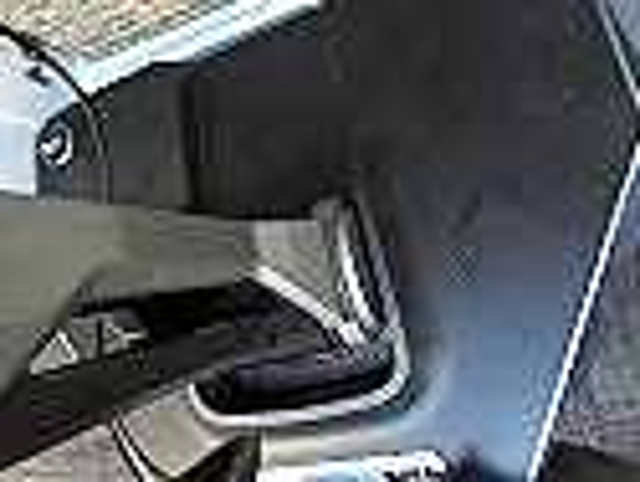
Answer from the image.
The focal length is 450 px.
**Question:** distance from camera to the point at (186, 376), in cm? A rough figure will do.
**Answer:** 20 centimeters

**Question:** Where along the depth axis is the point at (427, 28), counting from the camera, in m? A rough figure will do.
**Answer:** 0.42 meters

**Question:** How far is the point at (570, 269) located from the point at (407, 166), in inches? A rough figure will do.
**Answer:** 6 inches

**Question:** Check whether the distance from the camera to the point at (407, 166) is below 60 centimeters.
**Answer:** Yes

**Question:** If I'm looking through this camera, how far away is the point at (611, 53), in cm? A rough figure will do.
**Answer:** 36 centimeters

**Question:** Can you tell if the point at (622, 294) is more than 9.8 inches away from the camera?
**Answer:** Yes

